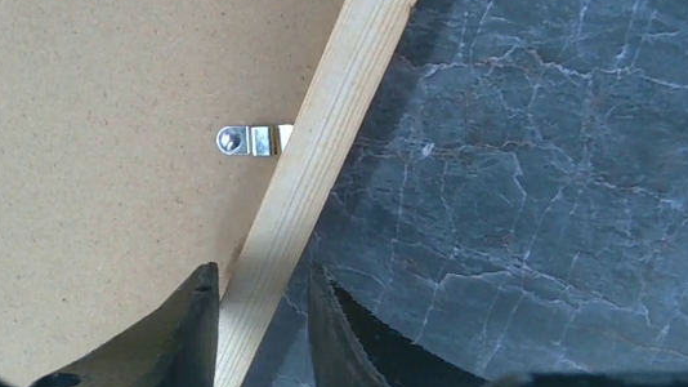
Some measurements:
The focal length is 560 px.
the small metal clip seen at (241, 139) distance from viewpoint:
15.1 cm
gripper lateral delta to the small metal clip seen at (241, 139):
left by 0.6 cm
